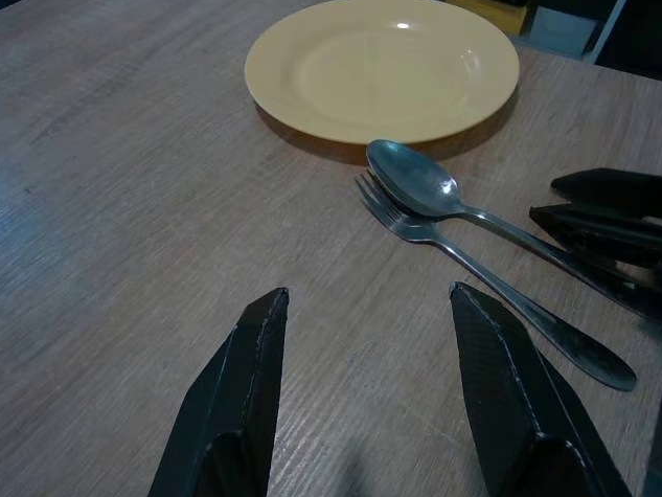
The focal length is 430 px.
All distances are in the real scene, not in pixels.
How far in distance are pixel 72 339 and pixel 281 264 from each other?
108 mm

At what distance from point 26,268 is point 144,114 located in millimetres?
141

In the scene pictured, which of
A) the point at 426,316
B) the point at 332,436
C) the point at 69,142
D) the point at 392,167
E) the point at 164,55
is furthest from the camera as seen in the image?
the point at 164,55

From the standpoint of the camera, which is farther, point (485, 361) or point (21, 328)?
point (21, 328)

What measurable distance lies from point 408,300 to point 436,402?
0.05 meters

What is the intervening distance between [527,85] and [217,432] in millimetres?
332

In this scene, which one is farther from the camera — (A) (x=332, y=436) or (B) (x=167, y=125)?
(B) (x=167, y=125)

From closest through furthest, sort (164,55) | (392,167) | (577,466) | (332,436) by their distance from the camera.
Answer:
(577,466)
(332,436)
(392,167)
(164,55)

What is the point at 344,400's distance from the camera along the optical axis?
18.3 cm

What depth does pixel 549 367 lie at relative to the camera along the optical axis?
75 mm

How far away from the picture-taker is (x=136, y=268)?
0.23 metres

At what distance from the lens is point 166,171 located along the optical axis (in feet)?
0.91

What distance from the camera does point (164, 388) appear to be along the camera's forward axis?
191 mm

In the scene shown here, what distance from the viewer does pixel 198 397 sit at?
0.07m

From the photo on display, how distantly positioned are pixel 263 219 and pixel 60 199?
0.437 feet

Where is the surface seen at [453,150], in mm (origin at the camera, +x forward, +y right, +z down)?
(274, 79, -63)

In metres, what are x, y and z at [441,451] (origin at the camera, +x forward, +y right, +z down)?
(0.169, 0.044, 0.081)

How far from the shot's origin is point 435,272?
8.66 inches

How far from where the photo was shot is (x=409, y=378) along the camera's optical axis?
18.8 centimetres

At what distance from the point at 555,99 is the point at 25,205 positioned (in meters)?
0.36

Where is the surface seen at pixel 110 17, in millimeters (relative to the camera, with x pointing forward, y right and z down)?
(420, -217, -228)

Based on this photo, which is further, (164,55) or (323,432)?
(164,55)

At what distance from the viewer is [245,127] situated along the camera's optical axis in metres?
0.30
